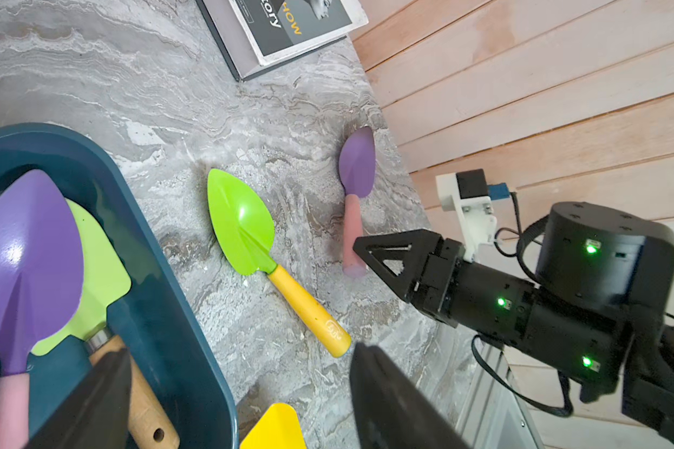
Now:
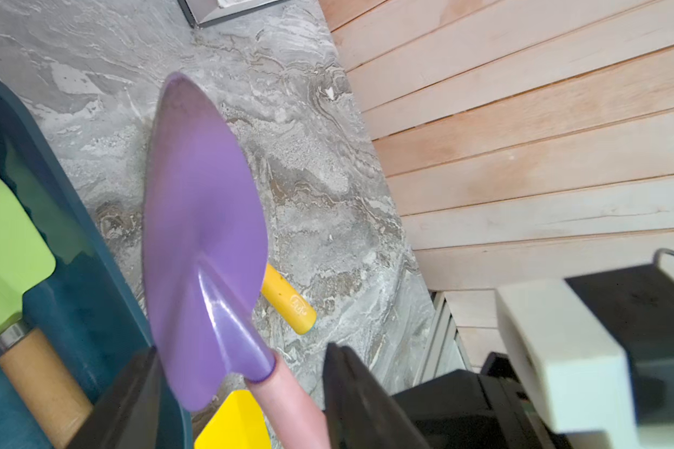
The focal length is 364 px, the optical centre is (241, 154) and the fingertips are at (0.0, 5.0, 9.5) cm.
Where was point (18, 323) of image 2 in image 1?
[103, 330]
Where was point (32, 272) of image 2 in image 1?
[114, 290]
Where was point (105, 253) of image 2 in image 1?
[170, 275]
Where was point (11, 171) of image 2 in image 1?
[100, 210]
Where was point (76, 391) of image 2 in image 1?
[146, 387]
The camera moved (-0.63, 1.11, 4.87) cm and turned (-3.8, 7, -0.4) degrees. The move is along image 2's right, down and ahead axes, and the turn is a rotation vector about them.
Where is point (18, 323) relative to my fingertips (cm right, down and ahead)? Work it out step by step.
Same point in image 1: (103, 330)
Lens distortion: small
With the camera's turn undone = (103, 330) rotated by (3.8, -7, 0.4) degrees = (53, 309)
Parallax in x = 53 − 18 = 35 px
Pixels from centre = 53 − 241 = -188 px
Depth = (focal length × move right − pixels from centre × move ahead) / parallax = (364 × (-0.63) − (-188) × 4.87) / 35 = (-229.32 − (-915.56)) / 35 = 686.24 / 35 = 19.6 cm
Right of the camera ≈ -12.0 cm
Down from the camera ≈ 8.5 cm
Offset = (right, down, depth) − fingertips = (-12.0, 8.5, 19.6) − (0.0, 5.0, 9.5) = (-12.0, 3.5, 10.1) cm
Between the fingers? no
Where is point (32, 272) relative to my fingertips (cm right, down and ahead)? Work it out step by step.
Same point in image 1: (114, 290)
Lens distortion: small
With the camera's turn undone = (114, 290) rotated by (3.8, -7, 0.4) degrees = (64, 268)
Parallax in x = 64 − 32 = 32 px
Pixels from centre = 64 − 241 = -177 px
Depth = (focal length × move right − pixels from centre × move ahead) / parallax = (364 × (-0.63) − (-177) × 4.87) / 32 = (-229.32 − (-861.99)) / 32 = 632.67 / 32 = 19.8 cm
Right of the camera ≈ -11.4 cm
Down from the camera ≈ 6.0 cm
Offset = (right, down, depth) − fingertips = (-11.4, 6.0, 19.8) − (0.0, 5.0, 9.5) = (-11.4, 1.0, 10.3) cm
Between the fingers? no
